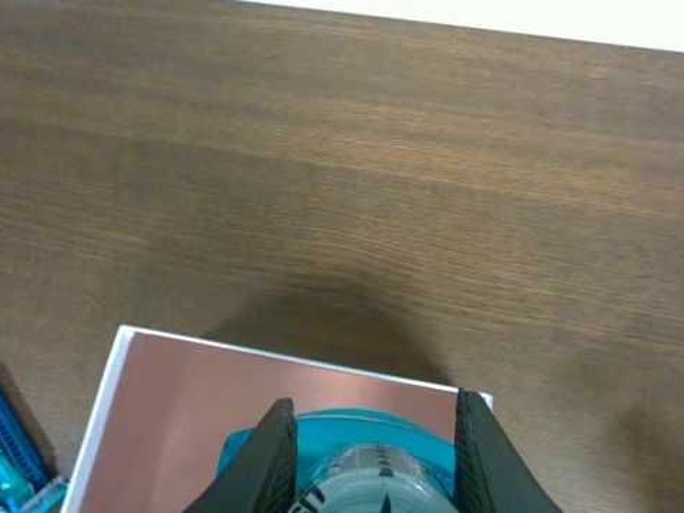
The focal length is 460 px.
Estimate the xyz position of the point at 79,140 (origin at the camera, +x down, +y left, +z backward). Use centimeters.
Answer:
(-9.7, 22.0, -38.9)

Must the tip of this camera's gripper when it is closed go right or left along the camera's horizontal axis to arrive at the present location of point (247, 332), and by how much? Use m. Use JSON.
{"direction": "left", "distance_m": 0.069}

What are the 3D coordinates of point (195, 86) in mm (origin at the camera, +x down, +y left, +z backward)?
(-145, 124, -394)

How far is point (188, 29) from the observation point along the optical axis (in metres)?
0.412

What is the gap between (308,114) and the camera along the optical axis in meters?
0.377

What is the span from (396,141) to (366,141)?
2.4 centimetres

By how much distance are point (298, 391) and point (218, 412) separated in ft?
0.186

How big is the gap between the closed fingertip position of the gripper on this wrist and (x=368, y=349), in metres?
0.228

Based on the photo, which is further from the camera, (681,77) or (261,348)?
(681,77)

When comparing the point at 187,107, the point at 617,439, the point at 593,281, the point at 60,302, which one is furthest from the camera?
the point at 187,107

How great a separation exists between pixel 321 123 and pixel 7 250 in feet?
0.874

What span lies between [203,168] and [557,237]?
27.6cm

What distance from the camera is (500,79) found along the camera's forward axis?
0.371 m

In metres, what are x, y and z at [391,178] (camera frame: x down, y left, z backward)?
(-0.060, -0.038, -0.354)

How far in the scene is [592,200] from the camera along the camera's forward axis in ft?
1.104

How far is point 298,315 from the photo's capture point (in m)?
0.331

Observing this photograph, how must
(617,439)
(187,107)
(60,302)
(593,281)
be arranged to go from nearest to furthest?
(617,439)
(593,281)
(60,302)
(187,107)

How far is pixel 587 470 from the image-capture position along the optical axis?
0.287 m

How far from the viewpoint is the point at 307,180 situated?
0.361 metres

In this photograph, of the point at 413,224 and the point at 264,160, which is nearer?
the point at 413,224

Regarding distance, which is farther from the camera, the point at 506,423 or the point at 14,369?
the point at 14,369

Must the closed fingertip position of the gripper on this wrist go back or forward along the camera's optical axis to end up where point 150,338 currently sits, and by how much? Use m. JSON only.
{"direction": "forward", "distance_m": 0.156}

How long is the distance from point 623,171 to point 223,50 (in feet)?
1.119

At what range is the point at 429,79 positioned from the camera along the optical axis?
37.6 cm

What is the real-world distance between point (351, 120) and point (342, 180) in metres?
0.053

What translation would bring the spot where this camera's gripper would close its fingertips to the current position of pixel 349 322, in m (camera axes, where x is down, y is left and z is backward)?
(0.012, -0.004, -0.232)

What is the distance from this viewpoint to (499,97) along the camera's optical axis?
1.201ft
